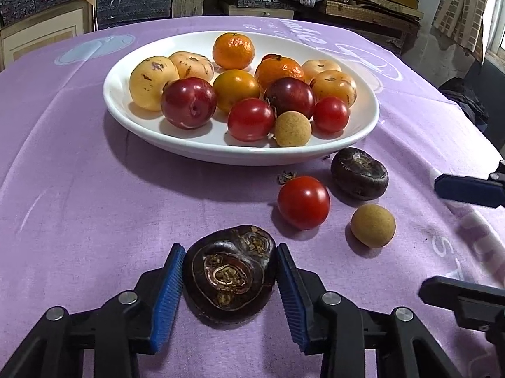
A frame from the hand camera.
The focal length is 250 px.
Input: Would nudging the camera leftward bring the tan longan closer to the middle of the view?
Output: No
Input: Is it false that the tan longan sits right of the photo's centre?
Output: No
